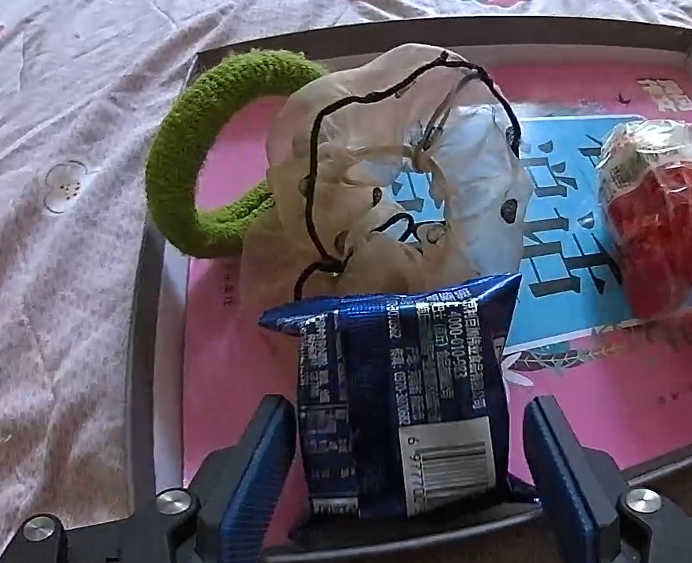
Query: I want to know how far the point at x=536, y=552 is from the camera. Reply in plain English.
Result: The camera is separated from the point at x=536, y=552 by 11.7 centimeters.
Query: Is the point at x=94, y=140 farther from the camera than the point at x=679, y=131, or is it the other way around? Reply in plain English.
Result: Looking at the point at x=94, y=140 and the point at x=679, y=131, the one further back is the point at x=94, y=140.
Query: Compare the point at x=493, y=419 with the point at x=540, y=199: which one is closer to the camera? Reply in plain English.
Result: Of the point at x=493, y=419 and the point at x=540, y=199, the camera is closer to the point at x=493, y=419.
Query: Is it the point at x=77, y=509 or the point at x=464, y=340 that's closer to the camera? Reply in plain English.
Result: Weighing the point at x=77, y=509 against the point at x=464, y=340 for camera distance, the nearer is the point at x=464, y=340.
